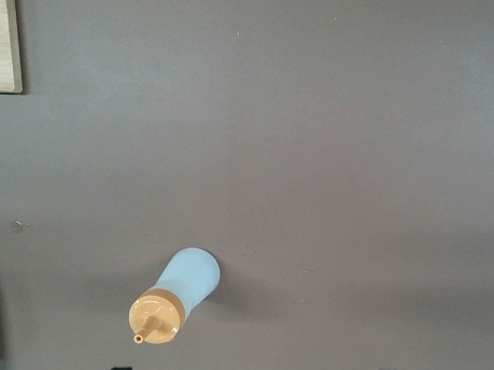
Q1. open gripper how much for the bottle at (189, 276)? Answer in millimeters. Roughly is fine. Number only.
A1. 46

